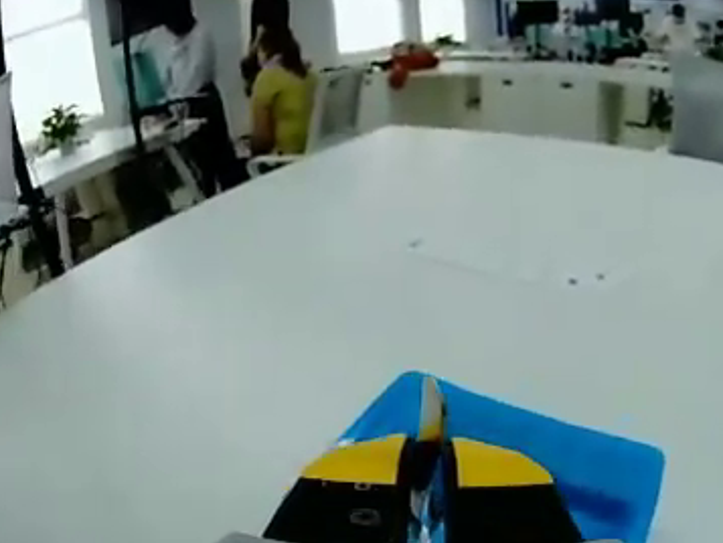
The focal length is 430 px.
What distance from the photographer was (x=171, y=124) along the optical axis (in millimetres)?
1968

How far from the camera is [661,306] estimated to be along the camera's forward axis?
0.336m

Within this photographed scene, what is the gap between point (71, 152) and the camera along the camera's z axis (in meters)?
2.144

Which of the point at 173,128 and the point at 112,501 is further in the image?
the point at 173,128

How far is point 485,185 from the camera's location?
0.663 metres

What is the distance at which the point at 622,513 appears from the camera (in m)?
0.186

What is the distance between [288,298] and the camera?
459 mm

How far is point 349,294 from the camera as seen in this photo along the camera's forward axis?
1.471ft

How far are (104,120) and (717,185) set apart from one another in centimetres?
466.7

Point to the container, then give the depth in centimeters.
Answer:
(582, 473), 20.4 centimeters

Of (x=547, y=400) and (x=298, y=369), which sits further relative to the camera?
(x=298, y=369)

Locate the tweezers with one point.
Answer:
[424,422]

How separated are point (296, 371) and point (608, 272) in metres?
0.333

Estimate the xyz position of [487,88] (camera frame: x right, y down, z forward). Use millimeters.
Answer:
(774, -1155, 2431)

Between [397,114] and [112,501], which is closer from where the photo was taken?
[112,501]

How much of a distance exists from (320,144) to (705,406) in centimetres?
163.1

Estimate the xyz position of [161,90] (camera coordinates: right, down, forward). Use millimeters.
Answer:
(-815, -678, 1443)

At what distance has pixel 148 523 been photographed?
0.233m

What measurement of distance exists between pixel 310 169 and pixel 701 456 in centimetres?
82.8
